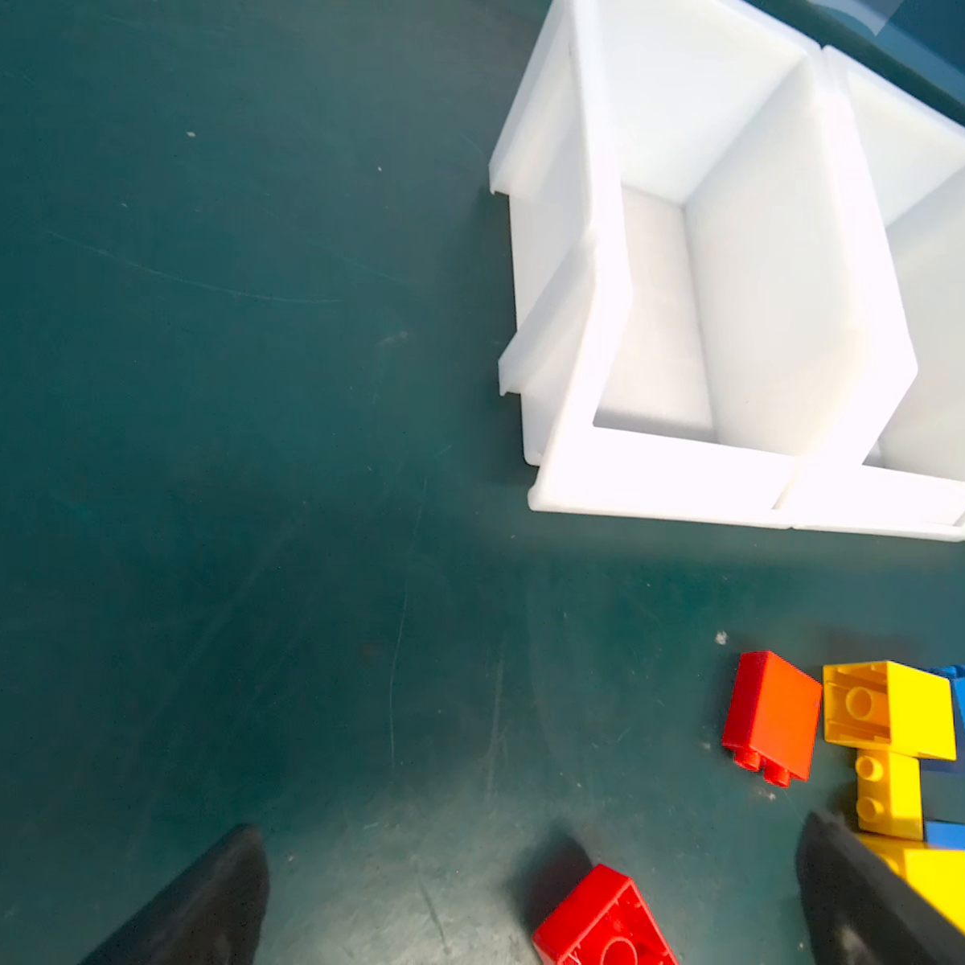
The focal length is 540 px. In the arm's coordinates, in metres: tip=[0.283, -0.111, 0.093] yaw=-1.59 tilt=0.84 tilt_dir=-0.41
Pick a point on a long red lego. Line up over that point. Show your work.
Long red lego: pixel (604, 923)
Going straight down, the gripper lands at: (416, 767)
Error right in the image: about 0.058 m
Error up in the image: about -0.043 m
Image right, in the arm's axes = (cos(yaw), sin(yaw)) = (cos(-1.59), sin(-1.59)) = (-0.019, -1.000)
Image up, in the arm's axes = (-sin(yaw), cos(yaw)) = (1.000, -0.019)
Move = error right * image right + error up * image up = 0.058 * (-0.019, -1.000) + (-0.043) * (1.000, -0.019) = (-0.044, -0.057) m
New position = tip + move = (0.283, -0.111) + (-0.044, -0.057) = (0.239, -0.168) m
Length of the move = sqrt((-0.044)^2 + (-0.057)^2) = 0.072 m
Lined up already (within 0.02 m)? 0.072 >= 0.02, so no
